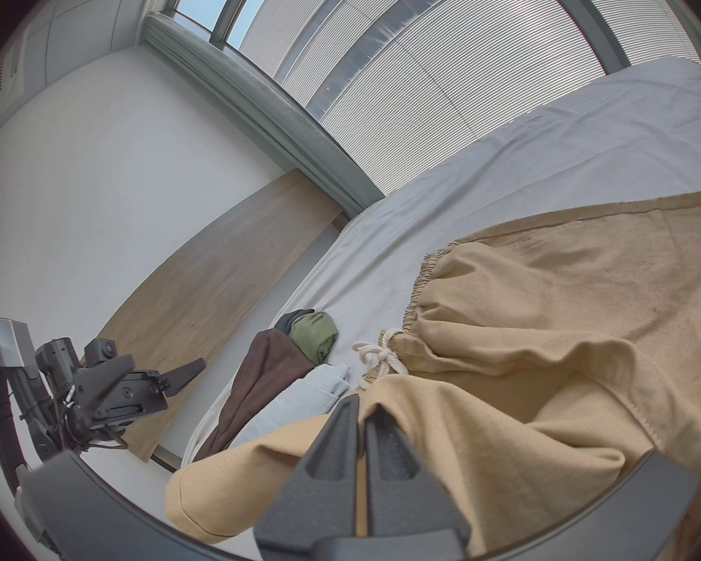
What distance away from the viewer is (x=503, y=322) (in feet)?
0.416

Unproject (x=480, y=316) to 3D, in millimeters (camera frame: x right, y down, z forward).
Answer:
(96, 26, 139)

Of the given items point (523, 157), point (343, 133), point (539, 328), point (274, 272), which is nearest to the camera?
point (539, 328)

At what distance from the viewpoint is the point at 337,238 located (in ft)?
3.962

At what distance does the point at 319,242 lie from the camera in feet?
3.702

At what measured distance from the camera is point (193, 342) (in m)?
0.638

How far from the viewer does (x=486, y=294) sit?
0.151 metres

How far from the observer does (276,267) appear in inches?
36.49

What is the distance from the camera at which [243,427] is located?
252 millimetres

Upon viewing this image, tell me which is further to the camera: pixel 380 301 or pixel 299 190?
pixel 299 190

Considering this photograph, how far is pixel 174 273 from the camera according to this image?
2.204 ft

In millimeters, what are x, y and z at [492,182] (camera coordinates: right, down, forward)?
(265, -187, 329)

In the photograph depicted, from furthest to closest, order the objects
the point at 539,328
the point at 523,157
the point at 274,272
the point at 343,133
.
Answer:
the point at 343,133, the point at 274,272, the point at 523,157, the point at 539,328

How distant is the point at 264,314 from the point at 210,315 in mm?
214

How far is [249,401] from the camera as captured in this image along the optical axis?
314 mm

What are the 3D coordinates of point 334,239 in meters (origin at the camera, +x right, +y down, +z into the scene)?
(-0.093, -0.231, 1.197)

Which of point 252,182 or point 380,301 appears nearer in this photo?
point 380,301

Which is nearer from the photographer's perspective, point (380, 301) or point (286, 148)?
point (380, 301)

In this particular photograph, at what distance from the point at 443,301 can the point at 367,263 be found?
31.9cm

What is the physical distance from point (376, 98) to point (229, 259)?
1018mm

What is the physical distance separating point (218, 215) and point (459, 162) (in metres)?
1.028

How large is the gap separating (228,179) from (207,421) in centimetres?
109.3

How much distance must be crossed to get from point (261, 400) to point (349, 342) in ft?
0.572
